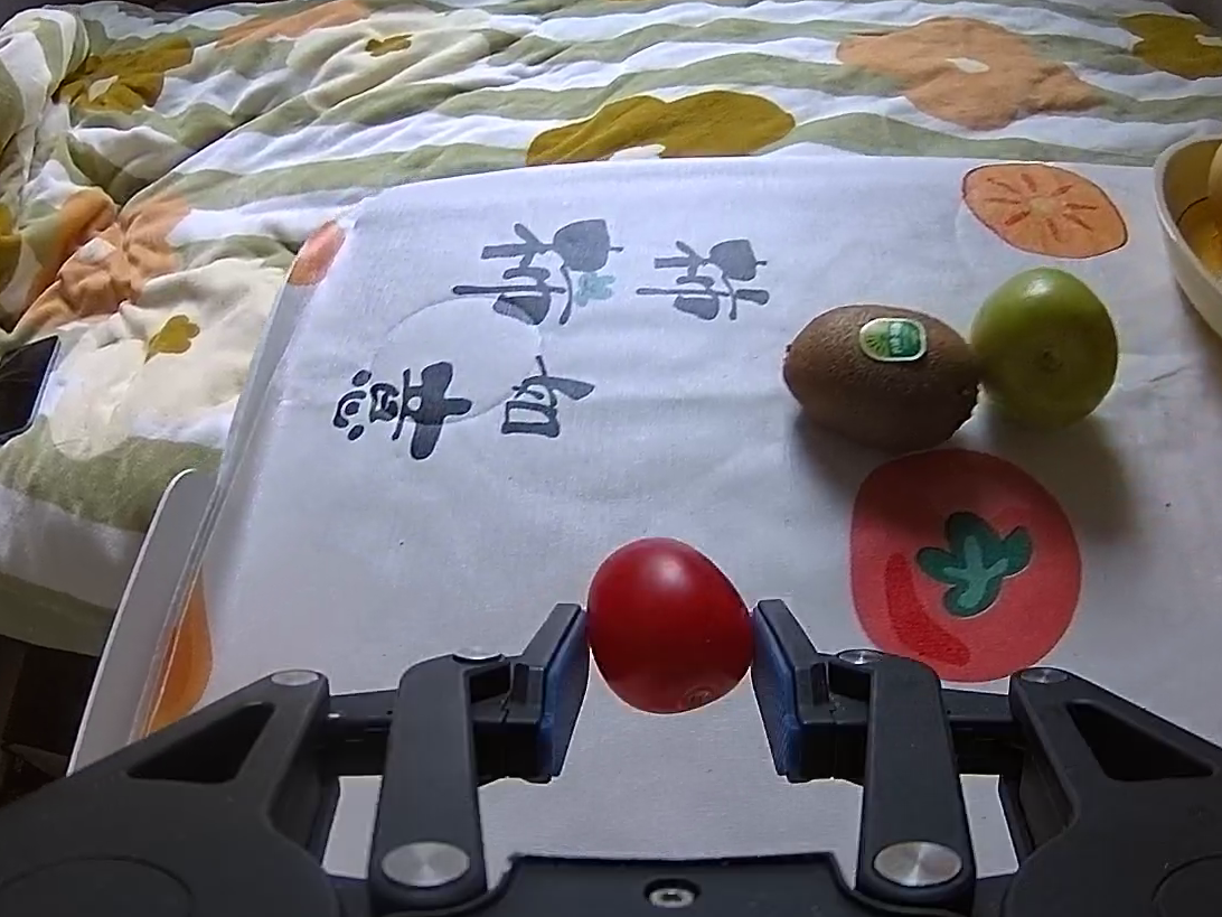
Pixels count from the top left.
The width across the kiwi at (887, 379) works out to 4.6cm.
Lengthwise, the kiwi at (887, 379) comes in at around 6.5cm.
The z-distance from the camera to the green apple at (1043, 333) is 25.1cm.
